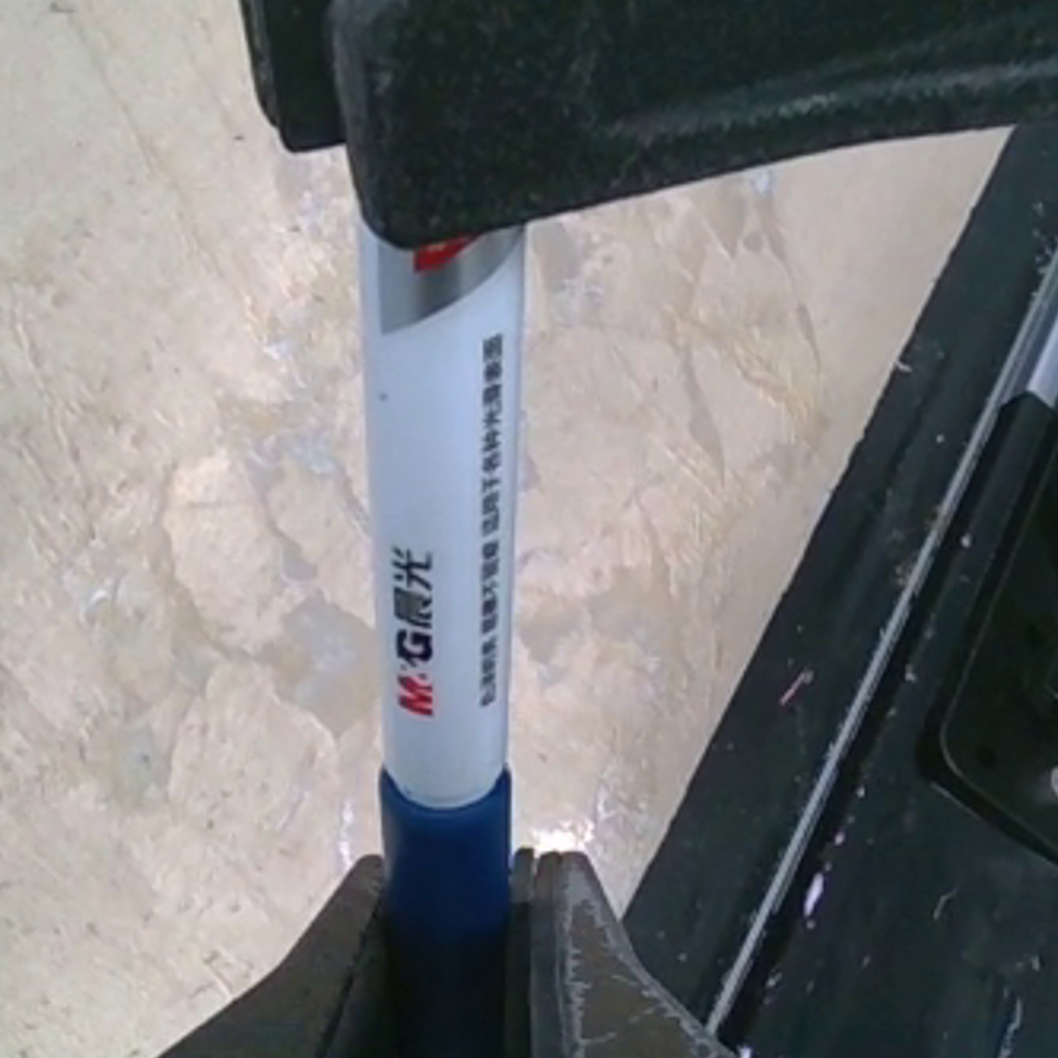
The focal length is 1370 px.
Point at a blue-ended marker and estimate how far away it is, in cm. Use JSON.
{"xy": [446, 290], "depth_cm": 8.0}
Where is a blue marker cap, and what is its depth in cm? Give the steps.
Pixel: (446, 843)
Opposite edges: (389, 940), (506, 940)
Apparent span = 506 - 389 = 117 px
Physical span ≈ 1.0 cm
Distance = focal length × physical span / apparent span = 1370 × 1.0 / 117 = 11.7 cm
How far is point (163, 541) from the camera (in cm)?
28.0
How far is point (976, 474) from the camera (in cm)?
38.8
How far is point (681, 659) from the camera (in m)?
0.327
